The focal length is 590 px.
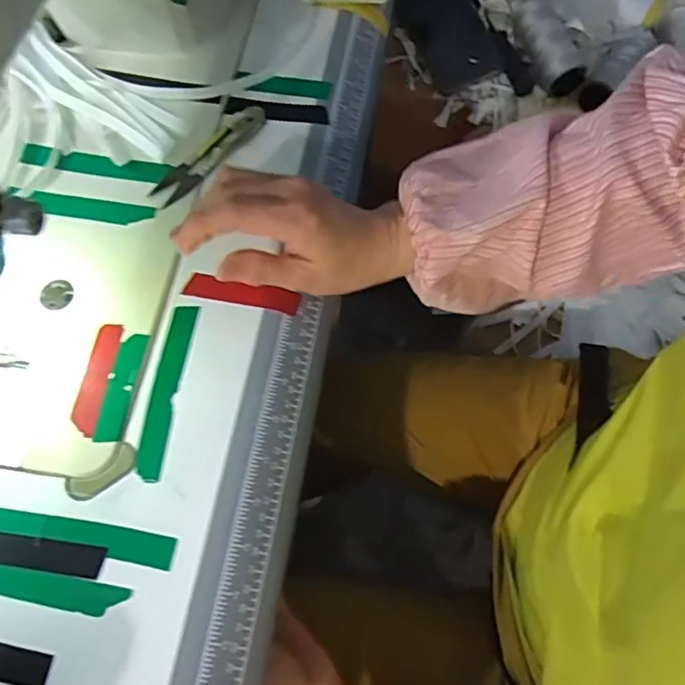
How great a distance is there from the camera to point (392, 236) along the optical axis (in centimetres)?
37.8

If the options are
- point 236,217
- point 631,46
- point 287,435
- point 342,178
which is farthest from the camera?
point 631,46

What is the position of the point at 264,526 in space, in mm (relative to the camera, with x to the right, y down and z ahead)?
(-46, 108, 346)

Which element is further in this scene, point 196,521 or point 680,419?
point 196,521

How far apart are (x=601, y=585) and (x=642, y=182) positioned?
23.3 centimetres

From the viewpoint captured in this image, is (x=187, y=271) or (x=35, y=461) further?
(x=187, y=271)

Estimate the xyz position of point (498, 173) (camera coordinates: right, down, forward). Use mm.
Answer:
(101, -109, 380)

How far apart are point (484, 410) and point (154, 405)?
0.300 meters

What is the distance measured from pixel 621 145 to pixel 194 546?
340mm

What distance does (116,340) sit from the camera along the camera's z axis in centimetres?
38.2

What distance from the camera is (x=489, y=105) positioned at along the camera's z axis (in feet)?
2.253

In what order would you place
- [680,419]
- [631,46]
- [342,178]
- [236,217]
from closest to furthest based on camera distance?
[680,419], [236,217], [342,178], [631,46]

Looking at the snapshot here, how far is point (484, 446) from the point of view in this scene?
0.543m

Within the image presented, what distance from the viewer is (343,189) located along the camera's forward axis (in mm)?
446

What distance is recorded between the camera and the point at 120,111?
17.75 inches

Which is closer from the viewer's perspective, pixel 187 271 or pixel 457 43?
pixel 187 271

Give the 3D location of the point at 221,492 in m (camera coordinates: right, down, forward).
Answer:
(-0.071, 0.087, 0.343)

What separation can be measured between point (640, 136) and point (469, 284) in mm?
133

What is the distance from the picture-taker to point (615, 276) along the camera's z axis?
405 millimetres

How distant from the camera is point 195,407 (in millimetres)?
362

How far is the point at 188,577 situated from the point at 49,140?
1.108 feet

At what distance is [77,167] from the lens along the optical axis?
17.27 inches

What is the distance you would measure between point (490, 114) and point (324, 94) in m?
0.301
